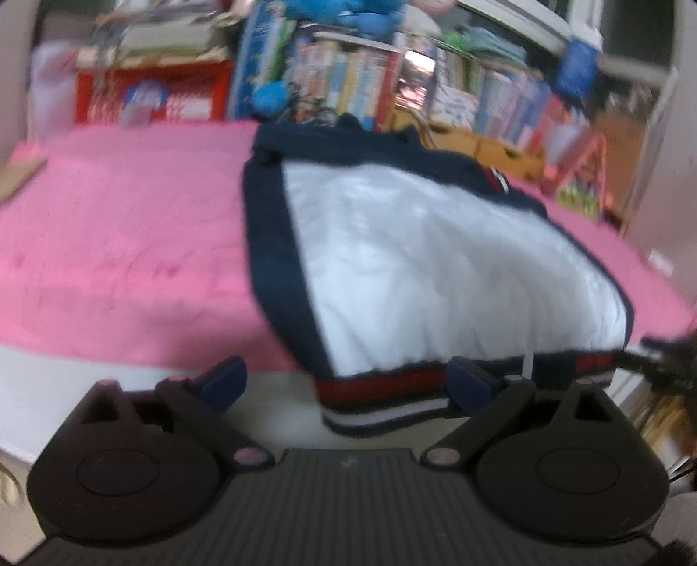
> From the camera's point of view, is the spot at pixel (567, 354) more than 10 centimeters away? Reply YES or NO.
YES
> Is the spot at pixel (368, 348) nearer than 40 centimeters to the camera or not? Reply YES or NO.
YES
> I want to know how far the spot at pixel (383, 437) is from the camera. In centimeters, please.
From where the picture was taken, the spot at pixel (383, 437) is about 19.9 centimeters away.
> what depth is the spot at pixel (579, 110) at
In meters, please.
The spot at pixel (579, 110) appears at a camera distance of 0.682 meters.
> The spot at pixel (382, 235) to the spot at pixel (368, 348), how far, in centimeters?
The spot at pixel (382, 235) and the spot at pixel (368, 348) are 9.1 centimeters apart.
